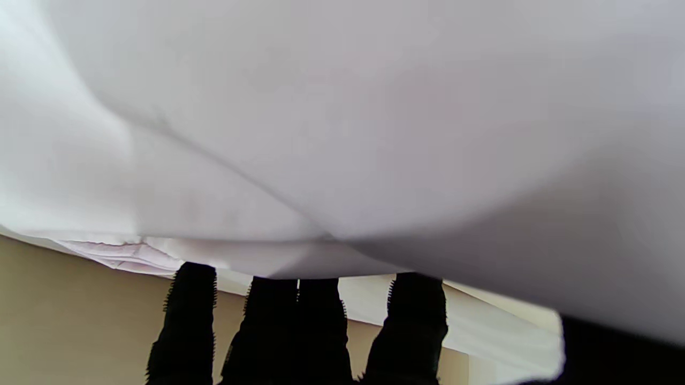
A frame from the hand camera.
Say whether the spot at pixel 357,351 sits closer to the lens than the spot at pixel 119,278 does.
no
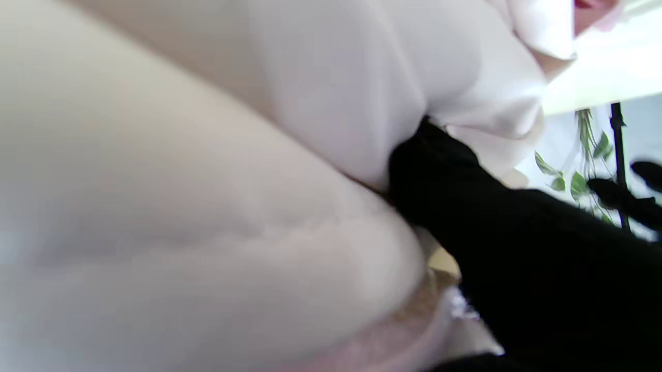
Say whether the spot at pixel 562,149 sits closer to the lens than the spot at pixel 625,206 does.
no
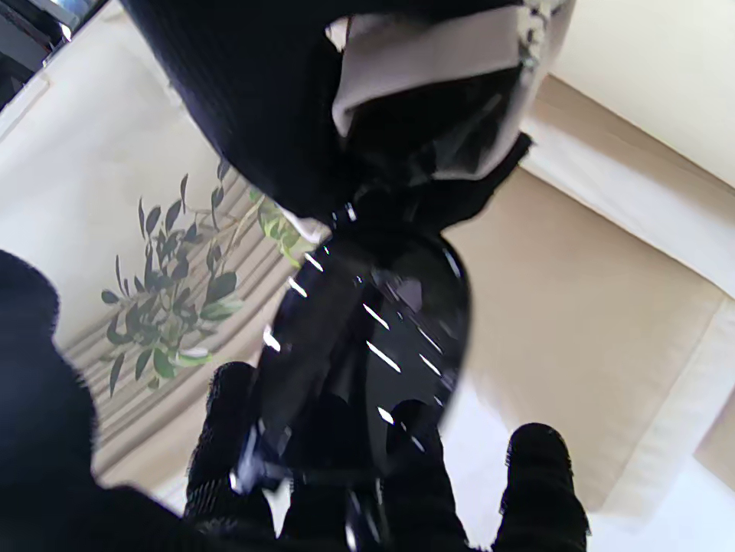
Say whether the spot at pixel 655,527 sits closer to the lens than the pale pouch seen at 437,76 does.
no
